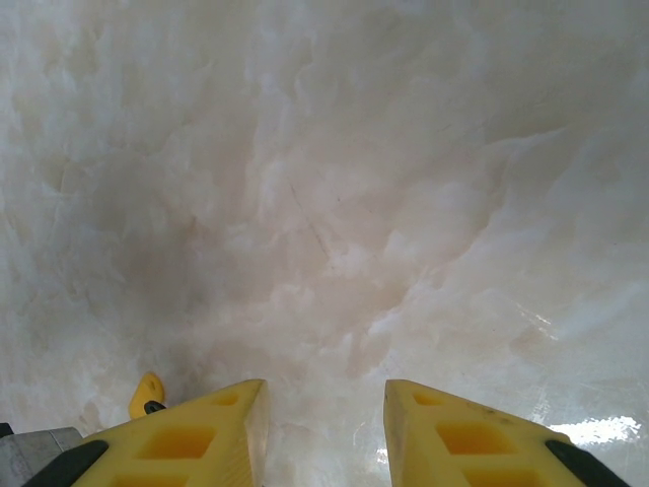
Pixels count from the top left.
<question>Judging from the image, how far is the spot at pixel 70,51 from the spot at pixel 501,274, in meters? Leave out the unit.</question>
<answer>0.281</answer>
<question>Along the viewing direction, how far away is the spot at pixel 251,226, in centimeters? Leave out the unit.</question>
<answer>19.2</answer>
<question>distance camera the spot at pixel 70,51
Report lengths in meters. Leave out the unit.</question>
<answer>0.248</answer>
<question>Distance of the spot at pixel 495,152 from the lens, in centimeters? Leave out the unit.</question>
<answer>13.0</answer>
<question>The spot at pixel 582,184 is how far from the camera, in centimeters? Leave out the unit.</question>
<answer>11.9</answer>
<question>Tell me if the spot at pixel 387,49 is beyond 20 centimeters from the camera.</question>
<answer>No</answer>
